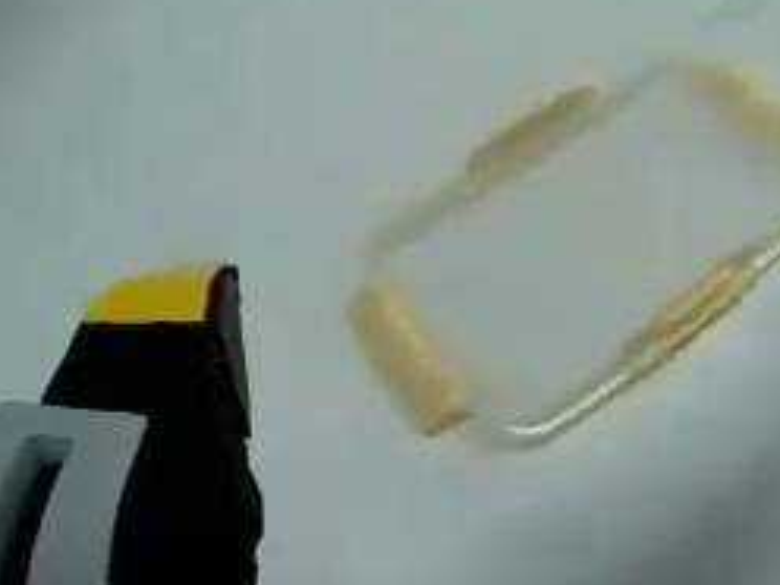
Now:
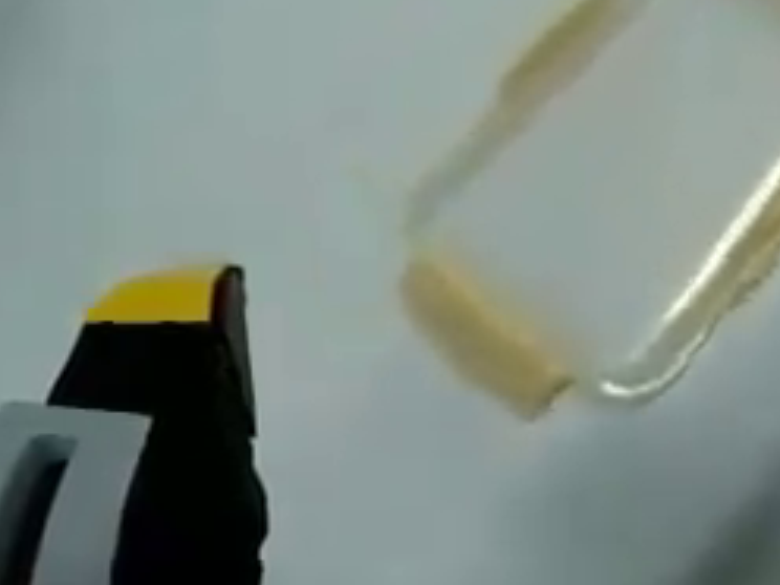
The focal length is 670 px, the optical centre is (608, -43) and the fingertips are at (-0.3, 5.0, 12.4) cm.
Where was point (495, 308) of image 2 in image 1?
[420, 340]
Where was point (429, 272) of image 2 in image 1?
[372, 298]
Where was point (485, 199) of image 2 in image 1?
[437, 249]
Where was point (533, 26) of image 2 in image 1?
[512, 112]
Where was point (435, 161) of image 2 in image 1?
[395, 211]
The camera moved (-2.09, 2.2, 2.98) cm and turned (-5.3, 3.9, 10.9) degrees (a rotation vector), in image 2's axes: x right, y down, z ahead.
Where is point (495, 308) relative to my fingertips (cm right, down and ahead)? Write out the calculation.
In image 1: (420, 340)
Lens distortion: too large to triangulate
Estimated depth ≈ 19.5 cm
Right of the camera ≈ -3.7 cm
Down from the camera ≈ 11.5 cm
Offset = (right, down, depth) - fingertips = (-3.7, 11.5, 19.5) - (-0.3, 5.0, 12.4) = (-3.4, 6.5, 7.1) cm
Between the fingers? no
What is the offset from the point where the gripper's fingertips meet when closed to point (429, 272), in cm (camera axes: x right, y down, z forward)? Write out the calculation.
In image 1: (372, 298)
Lens distortion: too large to triangulate
Estimated depth ≈ 20.4 cm
Right of the camera ≈ -6.1 cm
Down from the camera ≈ 10.7 cm
Offset = (right, down, depth) - fingertips = (-6.1, 10.7, 20.4) - (-0.3, 5.0, 12.4) = (-5.8, 5.7, 8.0) cm
Between the fingers? no
